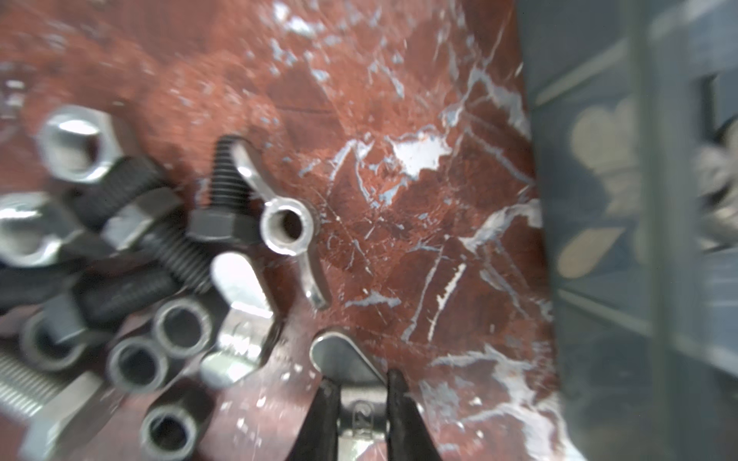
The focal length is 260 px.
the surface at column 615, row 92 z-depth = 63 millimetres
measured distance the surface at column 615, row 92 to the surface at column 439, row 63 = 55 millimetres
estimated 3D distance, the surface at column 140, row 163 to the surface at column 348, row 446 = 102 millimetres
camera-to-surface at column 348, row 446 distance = 60 millimetres
